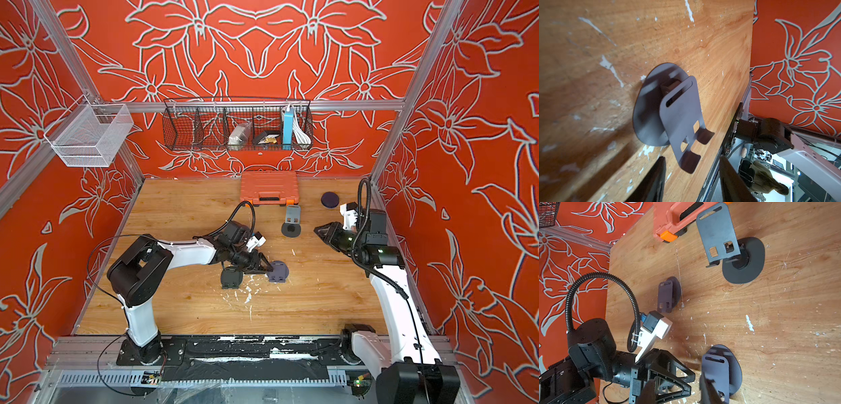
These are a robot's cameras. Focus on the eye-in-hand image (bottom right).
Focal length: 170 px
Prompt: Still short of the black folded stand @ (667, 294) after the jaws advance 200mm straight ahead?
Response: Yes.

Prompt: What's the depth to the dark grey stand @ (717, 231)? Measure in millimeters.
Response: Roughly 259mm.

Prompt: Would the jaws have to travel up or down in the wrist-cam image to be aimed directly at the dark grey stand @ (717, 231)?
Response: Up.

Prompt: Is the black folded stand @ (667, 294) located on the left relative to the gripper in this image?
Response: Yes.

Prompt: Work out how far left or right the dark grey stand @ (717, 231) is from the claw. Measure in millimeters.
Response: Right by 60mm.

